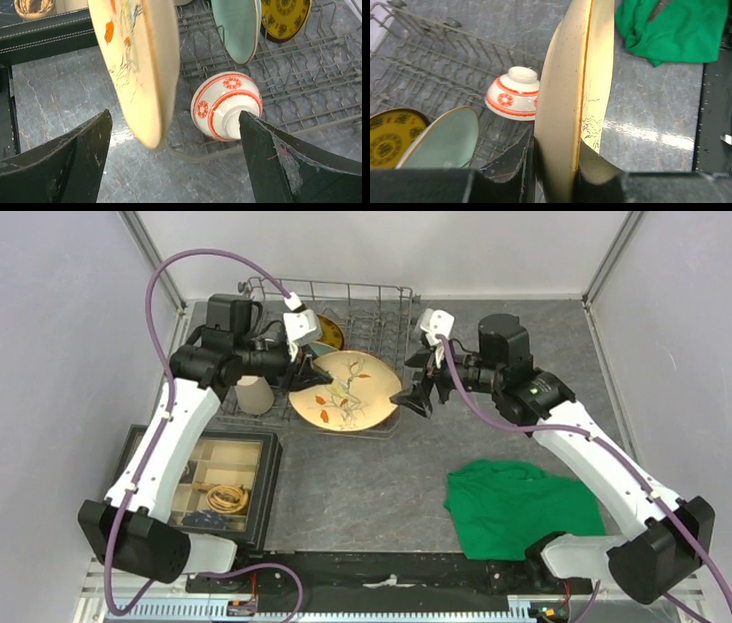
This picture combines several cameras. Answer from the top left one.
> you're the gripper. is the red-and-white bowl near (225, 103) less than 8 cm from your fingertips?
Nope
